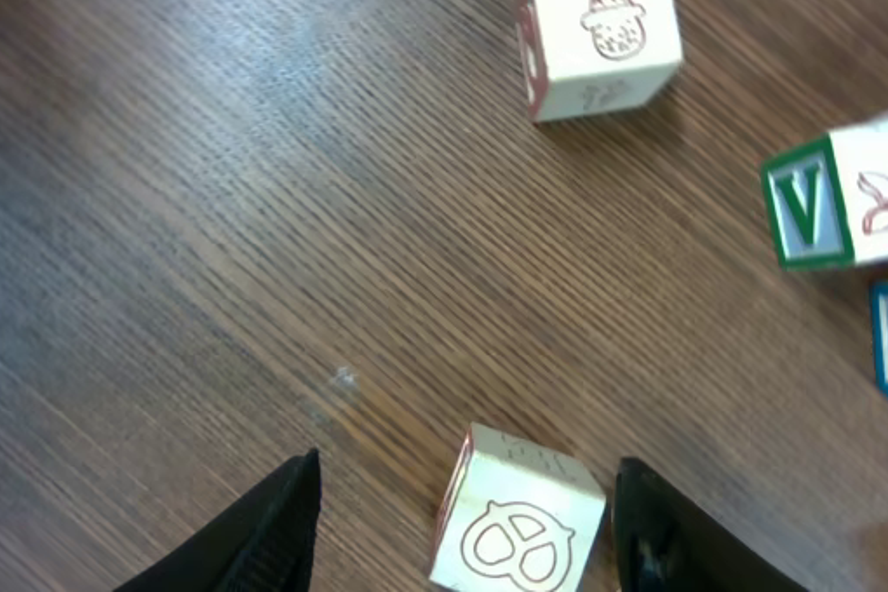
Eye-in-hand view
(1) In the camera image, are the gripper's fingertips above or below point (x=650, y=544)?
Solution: Above
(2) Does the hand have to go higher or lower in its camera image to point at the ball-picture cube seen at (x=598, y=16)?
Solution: Up
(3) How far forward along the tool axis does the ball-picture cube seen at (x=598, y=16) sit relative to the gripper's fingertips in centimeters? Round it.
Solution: 6 cm
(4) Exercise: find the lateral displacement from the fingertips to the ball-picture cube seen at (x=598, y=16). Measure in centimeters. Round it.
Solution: Right by 3 cm
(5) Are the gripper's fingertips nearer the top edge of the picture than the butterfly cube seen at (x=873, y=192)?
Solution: No
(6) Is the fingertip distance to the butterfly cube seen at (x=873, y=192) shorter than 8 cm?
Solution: No
